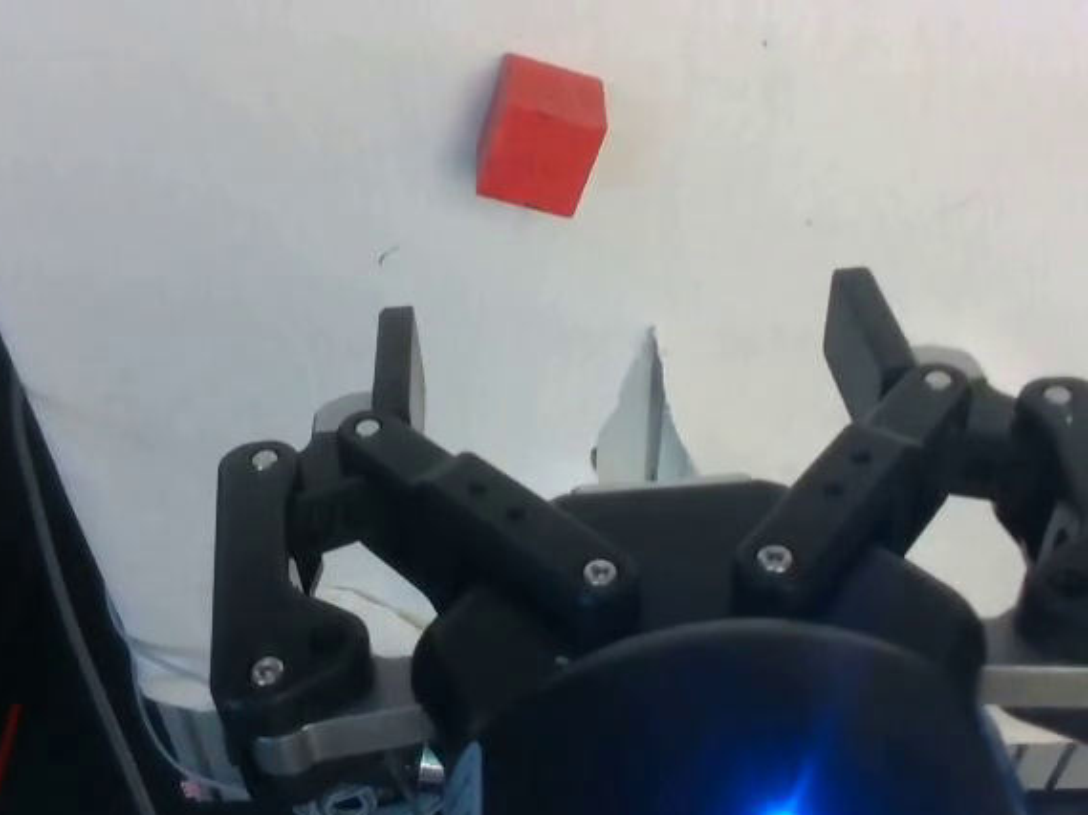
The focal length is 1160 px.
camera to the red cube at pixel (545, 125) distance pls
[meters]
0.524
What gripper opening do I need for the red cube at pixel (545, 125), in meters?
0.053
